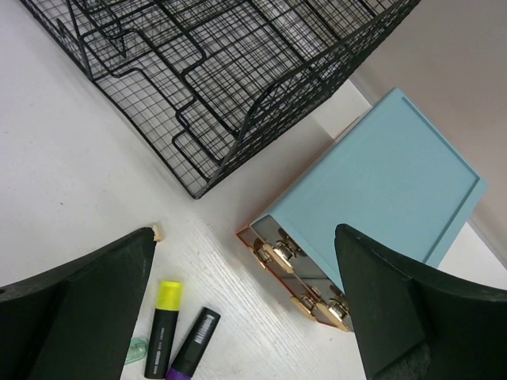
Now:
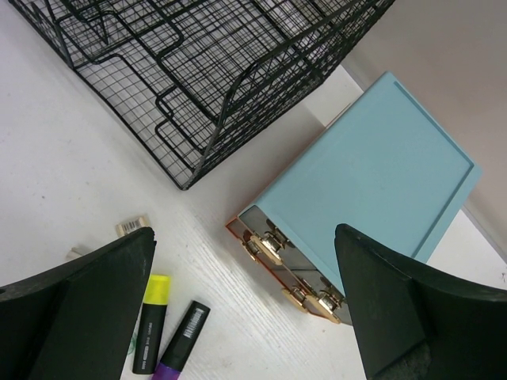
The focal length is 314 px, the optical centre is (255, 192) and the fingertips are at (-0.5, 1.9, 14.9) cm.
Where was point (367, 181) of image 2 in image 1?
[376, 193]
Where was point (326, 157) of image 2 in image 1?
[337, 169]
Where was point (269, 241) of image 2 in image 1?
[281, 249]
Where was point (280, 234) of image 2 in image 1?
[292, 243]
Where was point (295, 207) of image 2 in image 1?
[306, 217]
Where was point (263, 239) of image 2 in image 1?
[276, 247]
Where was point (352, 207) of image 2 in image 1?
[361, 217]
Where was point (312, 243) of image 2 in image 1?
[323, 252]
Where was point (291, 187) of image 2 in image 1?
[304, 197]
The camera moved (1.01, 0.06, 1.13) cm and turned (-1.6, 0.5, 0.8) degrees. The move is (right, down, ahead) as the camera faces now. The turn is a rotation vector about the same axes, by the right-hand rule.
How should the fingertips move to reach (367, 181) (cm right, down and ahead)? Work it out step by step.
Same point in image 1: (376, 193)
Lens distortion: small
Without the rotation = (376, 193) rotated by (1.6, -0.5, -0.8) degrees = (373, 183)
Parallax in x = 373 - 367 = 6 px, too small to triangulate
Depth ~ 31.2 cm
Right of the camera ~ 11.3 cm
Down from the camera ~ -1.1 cm
From the fingertips = (right, down, depth) - fingertips = (11.3, -1.1, 31.2) - (-0.5, 1.9, 14.9) = (11.8, -3.0, 16.3) cm
Would the fingertips close on that exact spot? no
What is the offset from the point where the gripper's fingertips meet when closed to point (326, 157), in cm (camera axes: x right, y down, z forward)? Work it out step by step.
Same point in image 1: (337, 169)
Lens distortion: small
Without the rotation = (337, 169) rotated by (1.6, -0.5, -0.8) degrees = (334, 159)
Parallax in x = 334 - 326 = 8 px, too small to triangulate
Depth ~ 30.4 cm
Right of the camera = (x - centre x) * depth / focal length = (326 - 255) * 30.4 / 314 = 6.9 cm
Down from the camera = (y - centre y) * depth / focal length = (157 - 192) * 30.4 / 314 = -3.4 cm
From the fingertips = (right, down, depth) - fingertips = (6.9, -3.4, 30.4) - (-0.5, 1.9, 14.9) = (7.4, -5.3, 15.5) cm
Would the fingertips close on that exact spot? no
